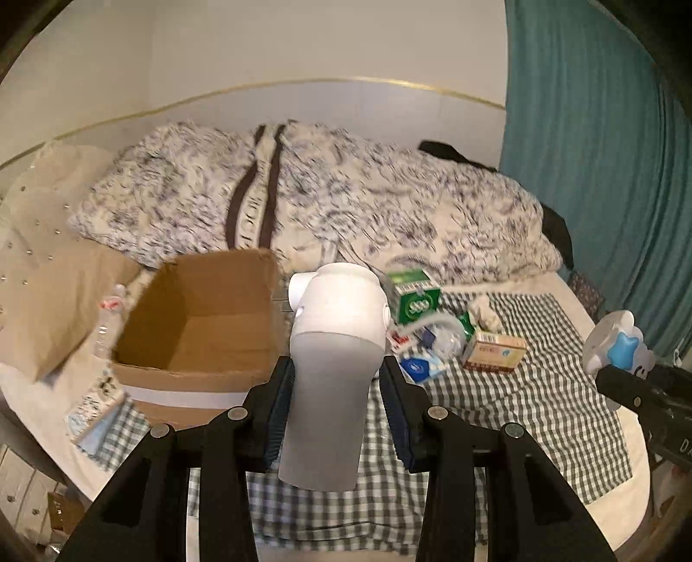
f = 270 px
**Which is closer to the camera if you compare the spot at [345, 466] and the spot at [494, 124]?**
Between the spot at [345, 466] and the spot at [494, 124], the lens is nearest to the spot at [345, 466].

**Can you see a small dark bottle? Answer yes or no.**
no

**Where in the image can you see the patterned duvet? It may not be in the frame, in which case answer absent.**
[346, 203]

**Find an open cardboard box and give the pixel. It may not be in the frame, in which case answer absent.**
[195, 329]

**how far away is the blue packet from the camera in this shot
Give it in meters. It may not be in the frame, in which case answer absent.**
The range from the camera to the blue packet is 0.407 m.

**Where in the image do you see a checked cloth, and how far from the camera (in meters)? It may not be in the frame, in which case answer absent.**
[541, 389], 0.355 m

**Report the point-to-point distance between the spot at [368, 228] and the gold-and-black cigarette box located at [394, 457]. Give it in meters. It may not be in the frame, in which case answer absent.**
absent

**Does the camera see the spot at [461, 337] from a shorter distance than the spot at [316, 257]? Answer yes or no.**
yes

